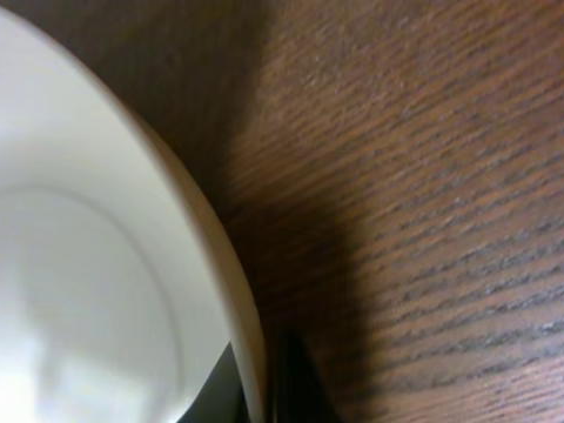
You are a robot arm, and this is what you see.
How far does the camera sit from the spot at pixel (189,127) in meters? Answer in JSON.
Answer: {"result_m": 0.113}
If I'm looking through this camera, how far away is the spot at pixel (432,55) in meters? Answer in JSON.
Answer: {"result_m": 0.095}
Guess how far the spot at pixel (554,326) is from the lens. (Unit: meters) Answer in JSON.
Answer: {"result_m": 0.090}
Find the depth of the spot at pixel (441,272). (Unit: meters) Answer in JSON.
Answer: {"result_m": 0.096}
